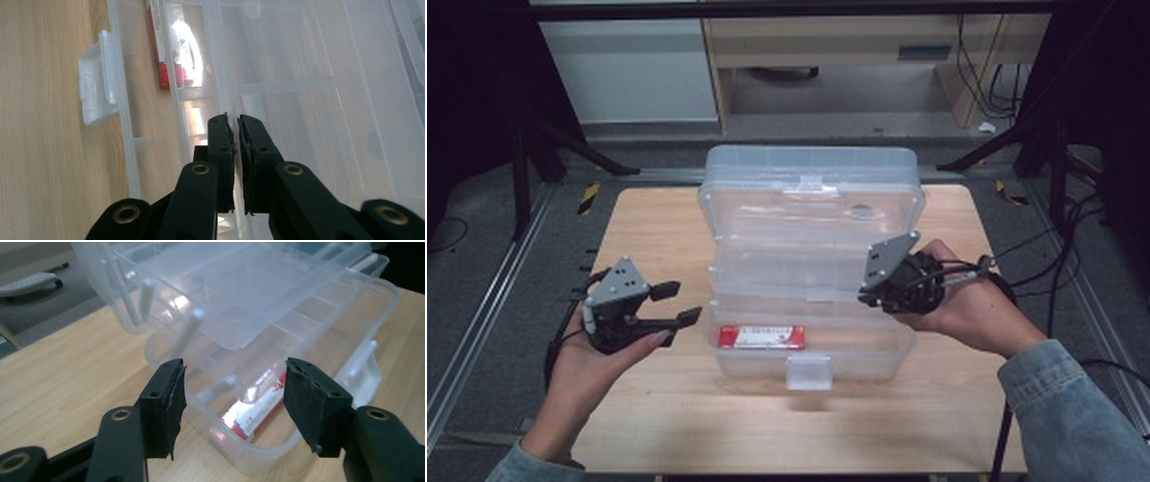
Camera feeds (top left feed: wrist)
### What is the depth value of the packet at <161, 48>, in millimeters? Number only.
269

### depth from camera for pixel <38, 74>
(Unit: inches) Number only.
9.7

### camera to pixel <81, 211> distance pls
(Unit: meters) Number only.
0.230

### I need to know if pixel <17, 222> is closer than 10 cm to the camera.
no

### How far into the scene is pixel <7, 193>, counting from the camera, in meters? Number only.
0.216

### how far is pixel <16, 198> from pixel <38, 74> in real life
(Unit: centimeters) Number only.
13.0

